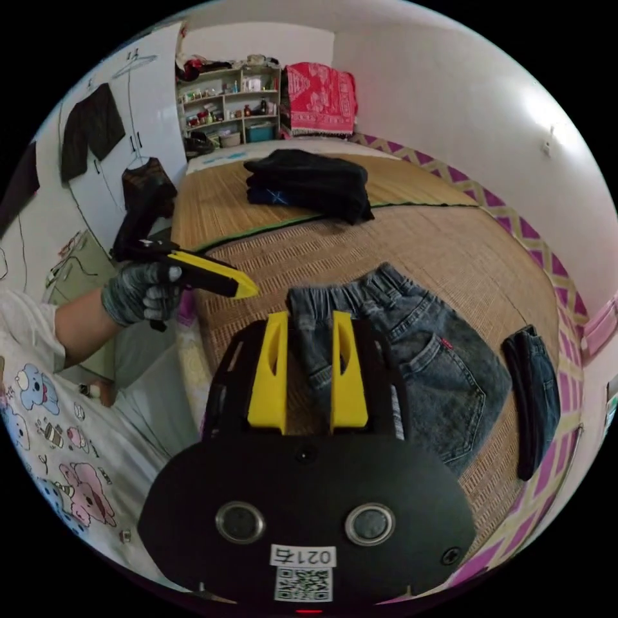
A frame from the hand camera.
Along the camera's viewing axis, the point at (287, 268) is 36.2 cm out.
Along the camera's viewing axis, the point at (291, 190) is 44.3 cm out.
Along the camera's viewing axis, the point at (206, 381) is 24.8 cm out.
